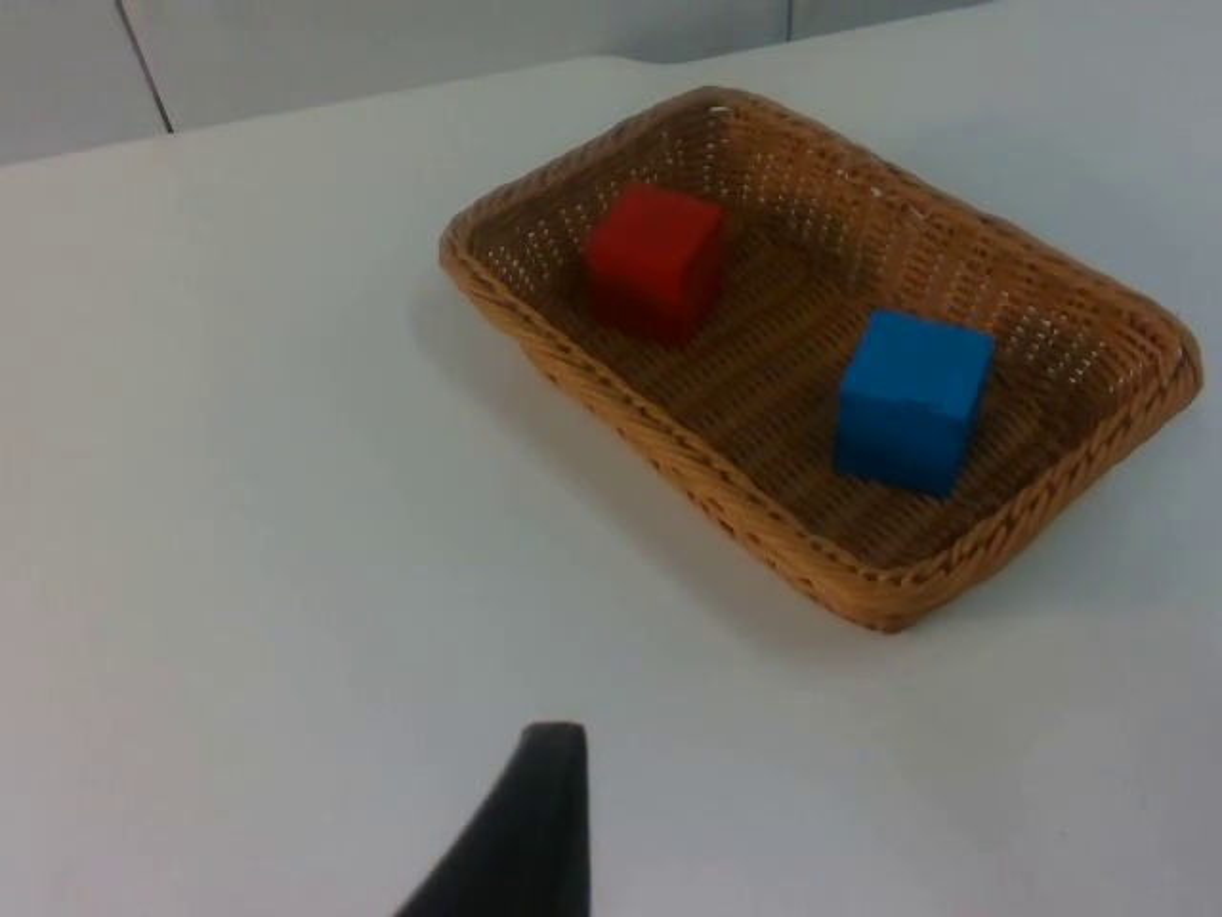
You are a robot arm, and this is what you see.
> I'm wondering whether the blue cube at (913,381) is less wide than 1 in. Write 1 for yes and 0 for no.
0
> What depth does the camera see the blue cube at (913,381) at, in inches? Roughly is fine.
18 in
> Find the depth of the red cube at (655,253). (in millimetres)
525 mm
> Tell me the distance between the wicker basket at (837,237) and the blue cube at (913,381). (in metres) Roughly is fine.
0.14 m
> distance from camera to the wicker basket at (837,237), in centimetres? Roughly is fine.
57 cm
